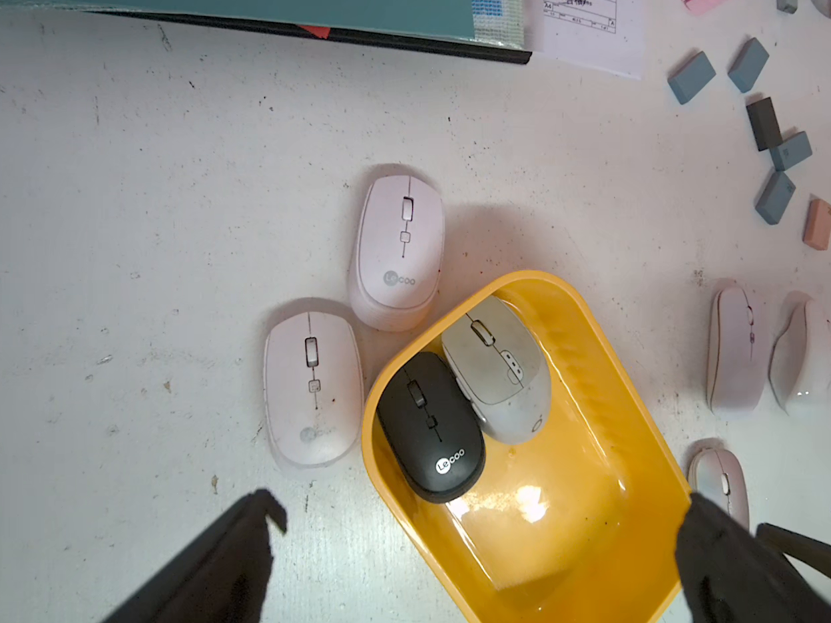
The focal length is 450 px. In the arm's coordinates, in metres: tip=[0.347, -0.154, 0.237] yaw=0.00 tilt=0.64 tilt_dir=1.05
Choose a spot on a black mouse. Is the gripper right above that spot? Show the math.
Black mouse: pixel (428, 420)
Spot straight below the gripper: (370, 391)
Gap right in the image: about 0.044 m
Gap up in the image: about -0.026 m
Image right, in the arm's axes = (cos(yaw), sin(yaw)) = (cos(0.00), sin(0.00)) = (1.000, 0.000)
Image up, in the arm's axes = (-sin(yaw), cos(yaw)) = (0.000, 1.000)
Move = gap right * image right + gap up * image up = 0.044 * (1.000, 0.000) + (-0.026) * (0.000, 1.000) = (0.044, -0.026) m
Goal = tip + move = (0.347, -0.154) + (0.044, -0.026) = (0.391, -0.180) m
Distance to move = sqrt(0.044^2 + (-0.026)^2) = 0.051 m
Lined up (within 0.02 m)? 0.051 >= 0.02, so no
